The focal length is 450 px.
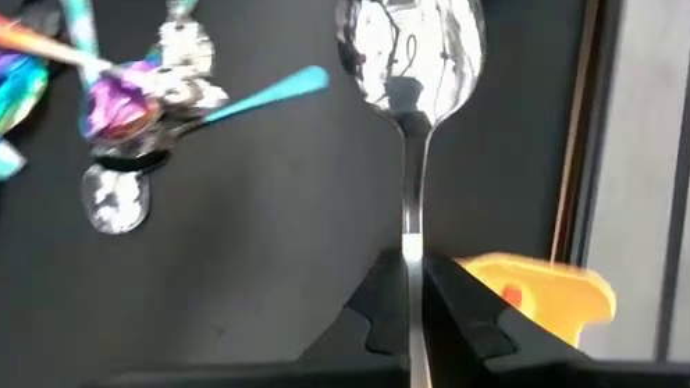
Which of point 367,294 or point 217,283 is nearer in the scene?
point 367,294

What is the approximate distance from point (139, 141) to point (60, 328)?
13.3 cm

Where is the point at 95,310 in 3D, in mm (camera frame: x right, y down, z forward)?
(-166, 78, 304)

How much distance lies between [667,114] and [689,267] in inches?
22.30

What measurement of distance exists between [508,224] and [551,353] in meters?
0.358

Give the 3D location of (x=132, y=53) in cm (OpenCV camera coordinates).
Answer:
(-14.6, -9.7, 31.8)

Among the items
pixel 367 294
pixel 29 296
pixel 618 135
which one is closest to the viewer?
pixel 367 294

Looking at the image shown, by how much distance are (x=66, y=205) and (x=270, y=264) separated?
0.459ft

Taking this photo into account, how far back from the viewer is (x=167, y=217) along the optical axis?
32.0cm

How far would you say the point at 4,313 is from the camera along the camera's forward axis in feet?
0.953

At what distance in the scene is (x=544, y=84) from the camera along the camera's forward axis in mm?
415

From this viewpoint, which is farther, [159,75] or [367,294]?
[159,75]

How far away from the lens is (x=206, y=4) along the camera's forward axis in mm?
333

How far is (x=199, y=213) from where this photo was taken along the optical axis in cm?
32.6

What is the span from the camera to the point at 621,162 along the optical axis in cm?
150.9

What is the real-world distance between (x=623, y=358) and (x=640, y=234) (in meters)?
0.430

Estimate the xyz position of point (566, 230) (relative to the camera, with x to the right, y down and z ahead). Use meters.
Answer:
(0.205, 0.034, 0.407)

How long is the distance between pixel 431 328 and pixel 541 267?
0.900 ft

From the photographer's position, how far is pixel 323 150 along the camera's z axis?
1.157 ft

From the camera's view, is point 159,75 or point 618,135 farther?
point 618,135

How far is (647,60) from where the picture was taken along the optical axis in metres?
1.562

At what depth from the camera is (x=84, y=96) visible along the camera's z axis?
30.8 cm

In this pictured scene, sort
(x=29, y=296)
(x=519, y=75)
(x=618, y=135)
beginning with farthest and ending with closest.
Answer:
(x=618, y=135) > (x=519, y=75) > (x=29, y=296)
